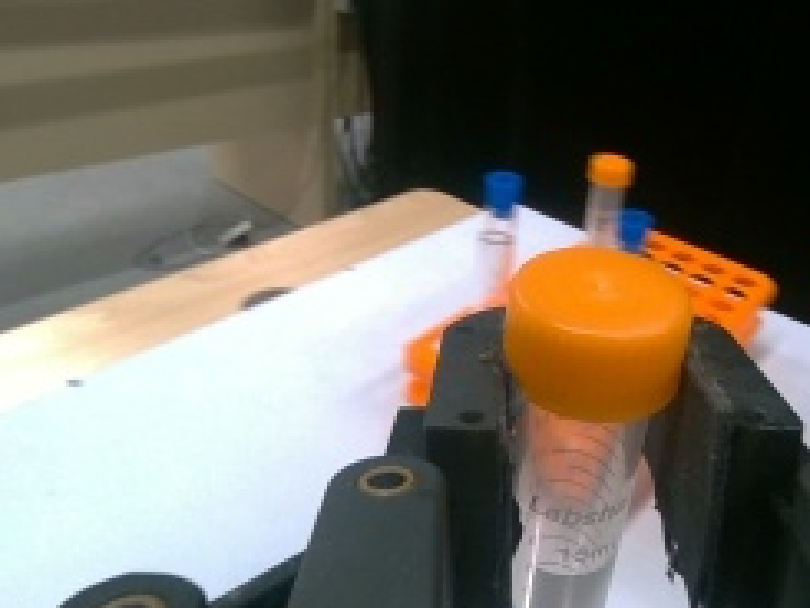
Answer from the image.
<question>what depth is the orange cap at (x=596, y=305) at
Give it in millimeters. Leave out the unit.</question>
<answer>88</answer>
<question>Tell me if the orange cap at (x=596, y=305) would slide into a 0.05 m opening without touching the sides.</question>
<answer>yes</answer>
